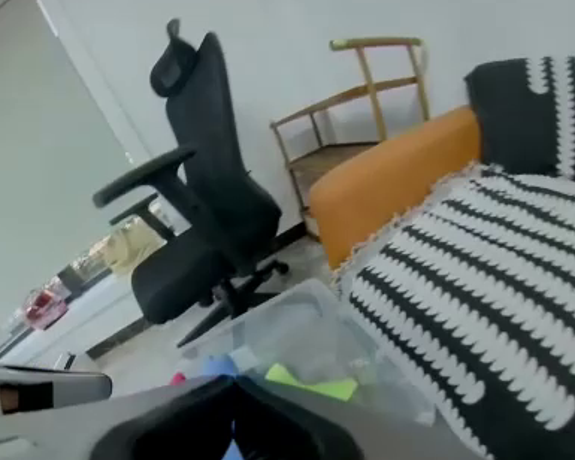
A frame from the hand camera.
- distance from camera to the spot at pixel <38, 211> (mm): 851
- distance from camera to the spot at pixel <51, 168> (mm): 849
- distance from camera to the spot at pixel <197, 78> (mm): 609
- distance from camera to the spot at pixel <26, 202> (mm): 800
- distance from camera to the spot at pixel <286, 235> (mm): 1304
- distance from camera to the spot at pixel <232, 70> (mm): 1023
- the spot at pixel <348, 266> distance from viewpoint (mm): 457
